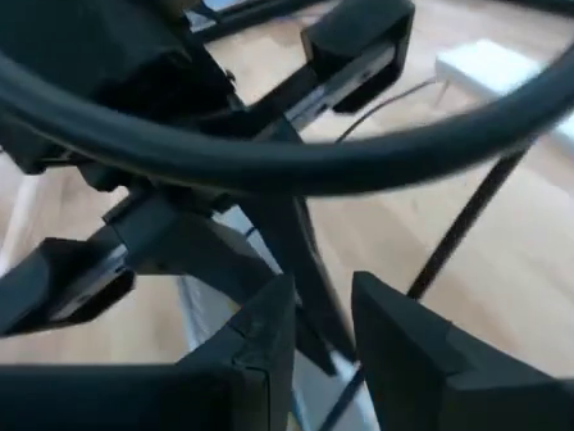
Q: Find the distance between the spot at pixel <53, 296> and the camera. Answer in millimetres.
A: 151 millimetres.
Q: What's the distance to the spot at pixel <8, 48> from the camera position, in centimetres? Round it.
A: 10 centimetres.
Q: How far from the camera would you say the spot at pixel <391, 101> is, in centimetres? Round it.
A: 35 centimetres.
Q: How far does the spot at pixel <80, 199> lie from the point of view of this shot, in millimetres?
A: 348 millimetres.
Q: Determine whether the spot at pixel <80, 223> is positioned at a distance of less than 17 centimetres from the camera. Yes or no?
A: No.
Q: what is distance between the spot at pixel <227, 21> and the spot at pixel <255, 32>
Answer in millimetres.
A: 49 millimetres.
